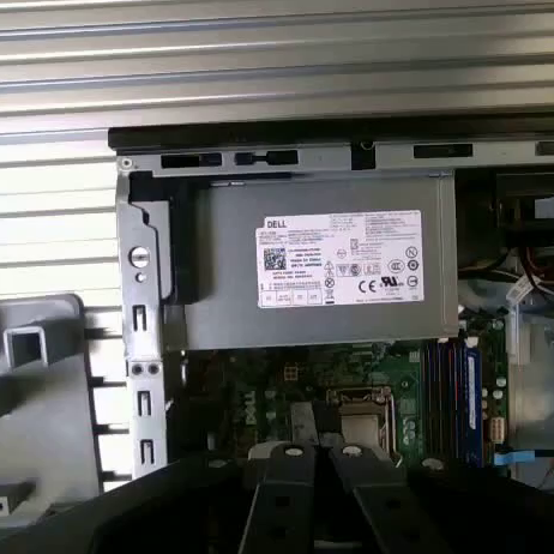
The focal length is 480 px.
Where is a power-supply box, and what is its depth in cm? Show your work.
Location: (312, 263)
Edges: (199, 264), (455, 254)
Apparent size = √((455 - 199)² + (264 - 254)²) = 256 px
Physical size ≈ 12.0 cm
Depth = focal length × physical size / apparent size = 480 × 12.0 / 256 = 22.5 cm
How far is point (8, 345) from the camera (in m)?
0.336
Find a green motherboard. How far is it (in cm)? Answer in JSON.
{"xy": [306, 381], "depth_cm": 37.0}
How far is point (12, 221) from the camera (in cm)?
37.4
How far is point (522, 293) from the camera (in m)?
0.348
